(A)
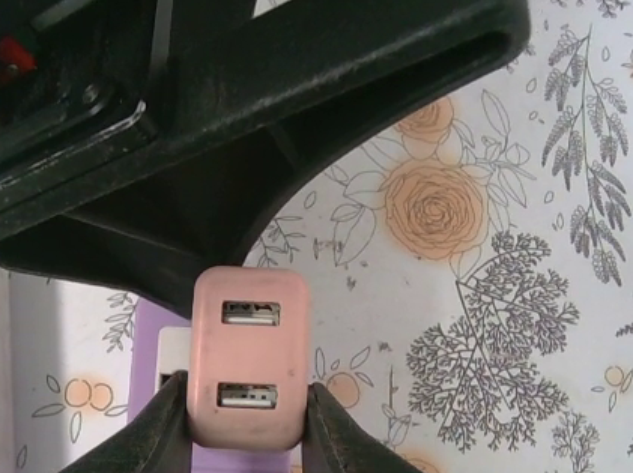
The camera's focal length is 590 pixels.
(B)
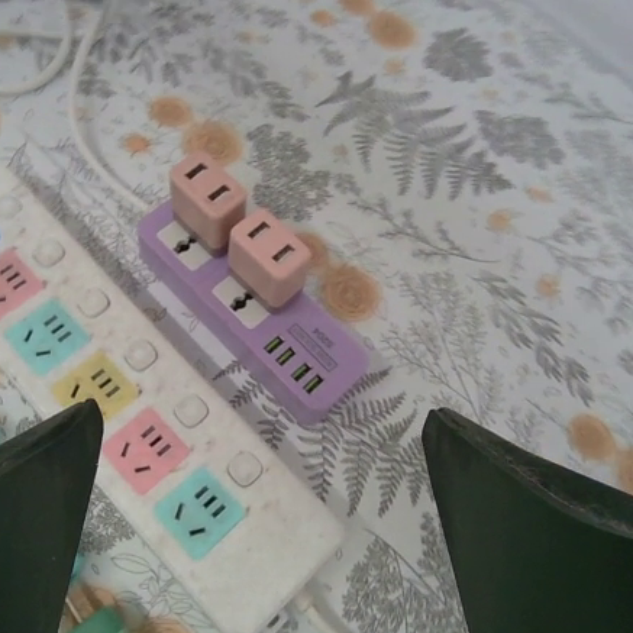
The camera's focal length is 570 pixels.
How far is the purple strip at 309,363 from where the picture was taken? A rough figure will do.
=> Maybe 13 inches.
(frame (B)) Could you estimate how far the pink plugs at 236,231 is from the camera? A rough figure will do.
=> Around 12 inches.
